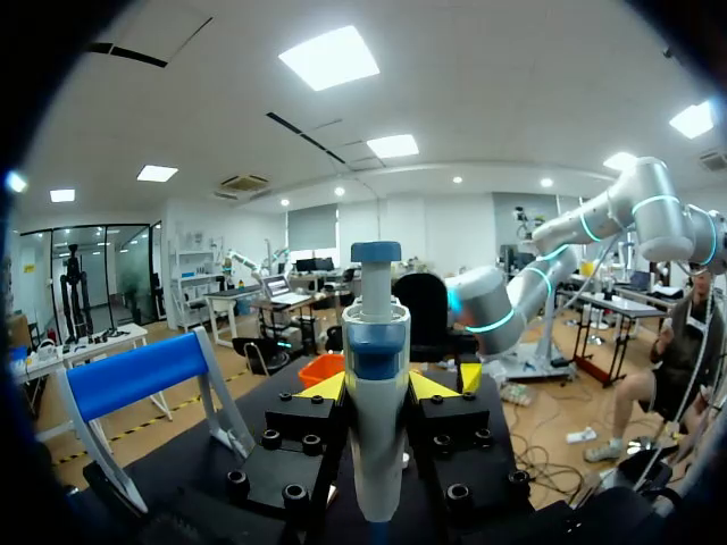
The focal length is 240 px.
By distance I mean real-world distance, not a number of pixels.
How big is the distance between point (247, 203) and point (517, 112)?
506.3cm

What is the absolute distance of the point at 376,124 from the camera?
89.70 inches

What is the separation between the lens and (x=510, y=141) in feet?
7.769

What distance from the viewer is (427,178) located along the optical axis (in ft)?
13.138

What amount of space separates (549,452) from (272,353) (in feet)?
5.962

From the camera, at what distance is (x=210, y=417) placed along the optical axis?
363mm

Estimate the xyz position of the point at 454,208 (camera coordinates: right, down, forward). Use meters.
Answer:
(1.758, -1.671, 4.951)

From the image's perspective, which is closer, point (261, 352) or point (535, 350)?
point (261, 352)

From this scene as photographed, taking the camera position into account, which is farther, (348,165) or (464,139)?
(348,165)

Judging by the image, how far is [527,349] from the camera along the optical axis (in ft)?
7.055

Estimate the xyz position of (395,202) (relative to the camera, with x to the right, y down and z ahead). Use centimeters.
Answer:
(45.8, -181.1, 515.7)

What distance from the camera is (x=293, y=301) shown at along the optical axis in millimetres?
2139

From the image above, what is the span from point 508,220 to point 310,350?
4765 millimetres

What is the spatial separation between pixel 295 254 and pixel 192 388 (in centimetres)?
474.7

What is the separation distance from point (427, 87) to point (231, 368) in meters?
3.451

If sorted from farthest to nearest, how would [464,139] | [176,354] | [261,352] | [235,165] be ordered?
[235,165]
[464,139]
[261,352]
[176,354]

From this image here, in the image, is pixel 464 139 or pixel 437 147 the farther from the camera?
pixel 437 147

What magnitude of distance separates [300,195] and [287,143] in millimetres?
2204

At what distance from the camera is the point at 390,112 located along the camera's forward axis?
2.030 metres

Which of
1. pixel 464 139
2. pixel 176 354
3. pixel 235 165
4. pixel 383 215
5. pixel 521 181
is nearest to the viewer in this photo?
pixel 176 354

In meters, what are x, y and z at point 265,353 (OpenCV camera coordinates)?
(-0.652, 0.414, 1.285)

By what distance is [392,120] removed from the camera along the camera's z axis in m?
2.206

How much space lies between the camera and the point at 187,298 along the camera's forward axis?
3.380m
